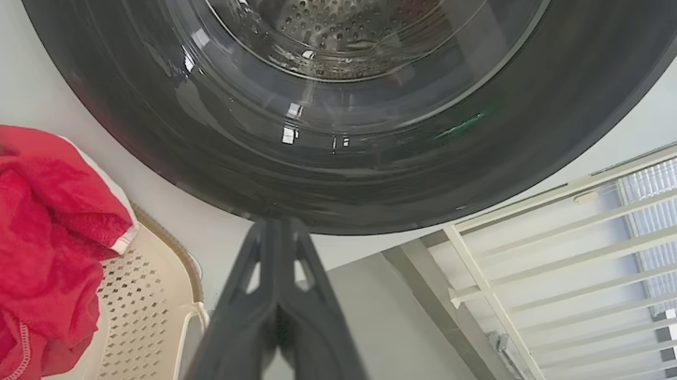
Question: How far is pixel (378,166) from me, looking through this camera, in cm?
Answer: Depth: 40.8 centimetres.

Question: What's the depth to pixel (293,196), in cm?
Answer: It's about 41.9 centimetres away.

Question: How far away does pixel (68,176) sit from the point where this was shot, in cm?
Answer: Roughly 37.1 centimetres from the viewpoint.

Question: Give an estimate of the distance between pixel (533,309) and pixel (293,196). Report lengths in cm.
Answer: 155.2 centimetres or so.

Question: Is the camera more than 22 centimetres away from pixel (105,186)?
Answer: Yep

